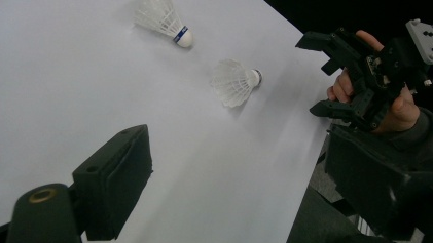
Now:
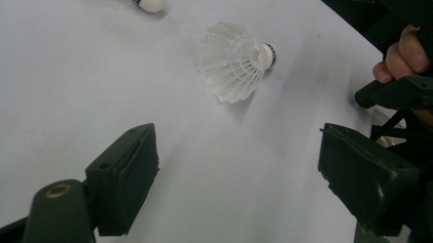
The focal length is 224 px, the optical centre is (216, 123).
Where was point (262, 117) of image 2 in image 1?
[251, 117]
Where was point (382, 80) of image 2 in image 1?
[330, 98]
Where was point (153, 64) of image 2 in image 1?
[184, 80]
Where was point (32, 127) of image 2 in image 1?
[122, 114]
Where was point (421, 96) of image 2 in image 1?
[331, 109]
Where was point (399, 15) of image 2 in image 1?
[338, 58]
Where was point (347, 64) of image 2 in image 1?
[317, 83]
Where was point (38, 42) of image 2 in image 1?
[122, 66]
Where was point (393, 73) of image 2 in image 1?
[336, 94]
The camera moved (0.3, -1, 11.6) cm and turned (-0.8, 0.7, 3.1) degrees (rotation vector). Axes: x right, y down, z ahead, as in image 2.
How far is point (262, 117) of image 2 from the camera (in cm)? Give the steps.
Match in image 1: (251, 117)
Lens distortion: small
Corrected for the turn = (251, 117) rotated by (0.8, -0.7, -3.1) degrees = (248, 112)
Shift in x = 248 - 262 = -14 px
Pixels from centre = 248 - 216 = 32 px
Depth = (focal length · move right - pixels from centre · move ahead) / shift = (224 · 0.3 - 32 · 11.6) / (-14) = (67.2 - 371.2) / (-14) = -304 / (-14) = 21.7 cm
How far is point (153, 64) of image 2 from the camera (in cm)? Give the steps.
Match in image 1: (184, 80)
Lens distortion: small
Corrected for the turn = (184, 80) rotated by (0.8, -0.7, -3.1) degrees = (179, 79)
Shift in x = 179 - 153 = 26 px
Pixels from centre = 179 - 216 = -37 px
Depth = (focal length · move right - pixels from centre · move ahead) / shift = (224 · 0.3 - (-37) · 11.6) / 26 = (67.2 - (-429.2)) / 26 = 496.4 / 26 = 19.1 cm
